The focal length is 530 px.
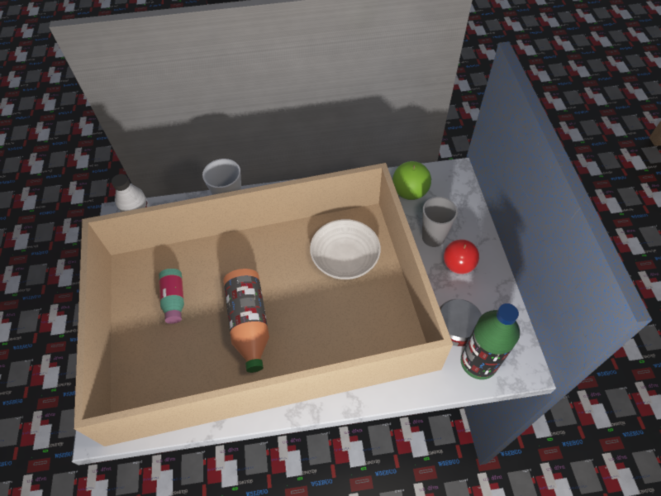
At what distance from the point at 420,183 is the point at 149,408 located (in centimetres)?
67.0

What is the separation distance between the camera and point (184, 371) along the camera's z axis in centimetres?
96.7

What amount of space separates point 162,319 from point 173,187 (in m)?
0.58

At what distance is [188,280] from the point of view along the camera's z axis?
1070 millimetres

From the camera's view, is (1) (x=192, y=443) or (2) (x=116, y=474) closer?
(1) (x=192, y=443)

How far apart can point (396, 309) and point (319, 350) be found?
0.17 meters

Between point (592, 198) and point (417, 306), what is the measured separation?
4.235ft

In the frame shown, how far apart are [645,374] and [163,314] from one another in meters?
1.42

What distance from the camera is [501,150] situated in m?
1.04

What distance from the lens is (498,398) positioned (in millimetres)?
938

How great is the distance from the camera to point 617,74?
2.32 meters

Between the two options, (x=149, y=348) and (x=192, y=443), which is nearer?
(x=192, y=443)

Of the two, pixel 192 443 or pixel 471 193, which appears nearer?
pixel 192 443

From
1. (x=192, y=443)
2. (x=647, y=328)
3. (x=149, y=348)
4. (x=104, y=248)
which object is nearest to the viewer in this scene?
(x=192, y=443)

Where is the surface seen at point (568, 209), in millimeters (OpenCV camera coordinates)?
(365, -59, 812)

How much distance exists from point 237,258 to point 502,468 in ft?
3.17

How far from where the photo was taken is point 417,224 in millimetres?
1134

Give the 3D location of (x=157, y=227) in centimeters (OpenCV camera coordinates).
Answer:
(-34.8, -4.1, 106.6)

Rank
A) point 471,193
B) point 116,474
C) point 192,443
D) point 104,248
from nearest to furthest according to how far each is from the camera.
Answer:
point 192,443
point 104,248
point 471,193
point 116,474

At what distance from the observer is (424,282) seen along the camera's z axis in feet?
3.03

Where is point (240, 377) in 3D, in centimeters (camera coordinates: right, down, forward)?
(-16.4, 23.4, 95.9)

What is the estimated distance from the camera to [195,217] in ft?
3.50

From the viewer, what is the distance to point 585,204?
78.1 centimetres
